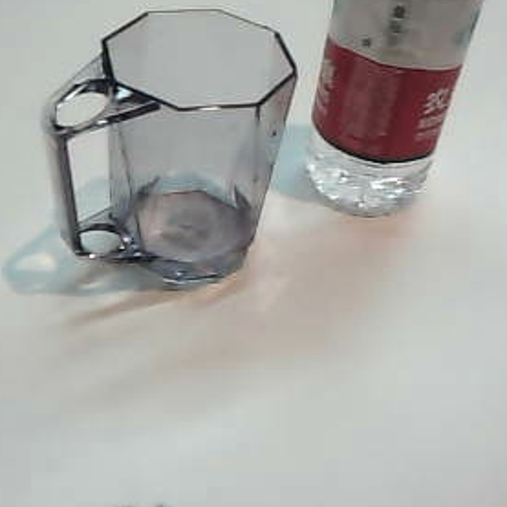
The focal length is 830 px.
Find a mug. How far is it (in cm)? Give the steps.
Location: (196, 85)
Edges: (124, 260), (196, 9)
Span in the image = sqrt((196 - 124)^2 + (260 - 9)^2) = 261 px
True span ≈ 11.7 cm
Distance = focal length * true span / span in the image = 830 * 11.7 / 261 = 37.2 cm
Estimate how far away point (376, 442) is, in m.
0.331
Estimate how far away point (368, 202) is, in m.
0.439
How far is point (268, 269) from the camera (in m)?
0.399
